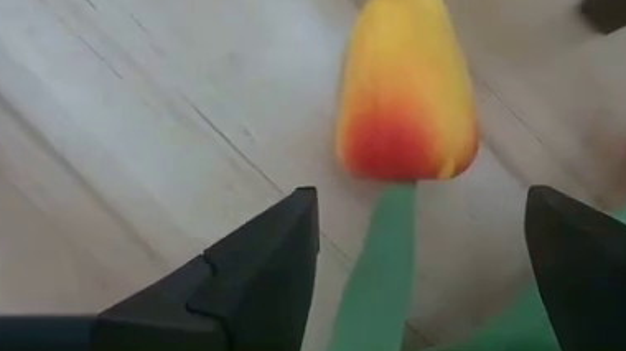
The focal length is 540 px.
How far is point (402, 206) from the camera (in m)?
0.129
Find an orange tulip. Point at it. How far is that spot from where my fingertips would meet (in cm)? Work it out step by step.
Where the fingertips would meet: at (423, 205), depth ≈ 10.9 cm
Orange tulip: at (409, 135), depth ≈ 11.6 cm
Forward = object depth − fingertip depth = 11.6 − 10.9 = 0.7 cm
Right of the fingertips ≈ -0.2 cm
Down from the fingertips ≈ -1.4 cm
Distance = √(forward² + right² + down²) = √(0.7² + (-0.2)² + (-1.4)²) = 1.6 cm
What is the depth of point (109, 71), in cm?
12.8
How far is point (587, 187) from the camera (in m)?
0.142
